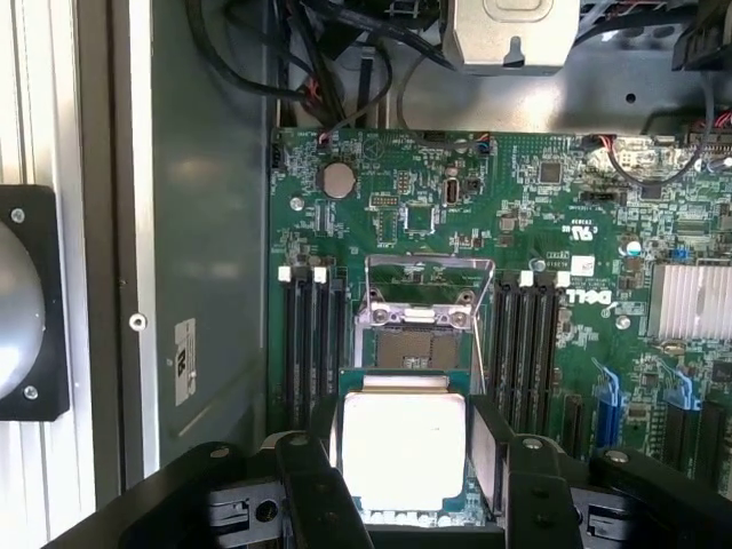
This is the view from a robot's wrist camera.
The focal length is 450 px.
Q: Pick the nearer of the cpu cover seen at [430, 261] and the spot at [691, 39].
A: spot at [691, 39]
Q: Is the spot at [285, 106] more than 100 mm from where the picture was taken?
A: Yes
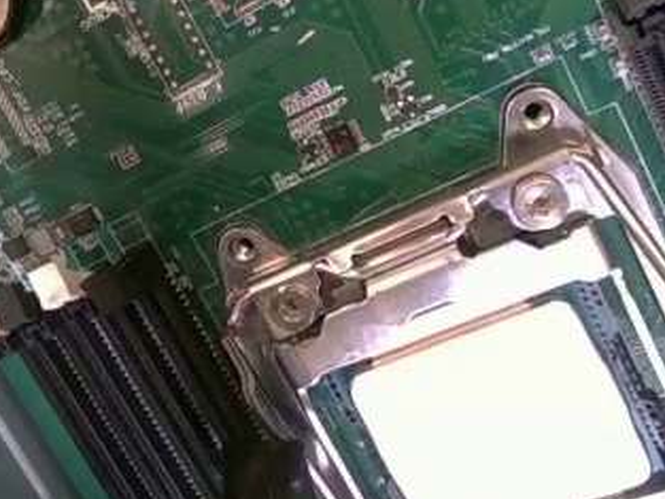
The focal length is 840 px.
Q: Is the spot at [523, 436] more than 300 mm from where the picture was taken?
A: No
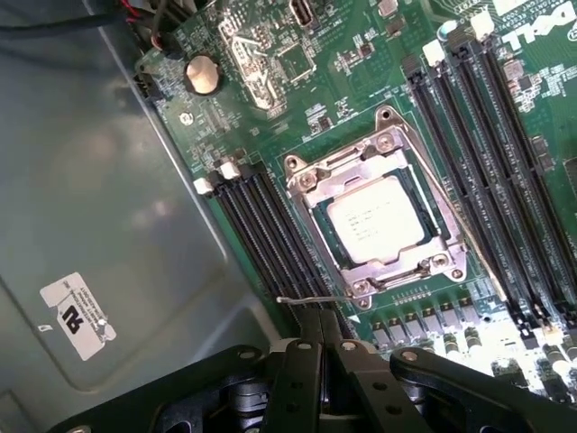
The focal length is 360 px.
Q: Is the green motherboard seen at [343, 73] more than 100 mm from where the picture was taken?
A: Yes
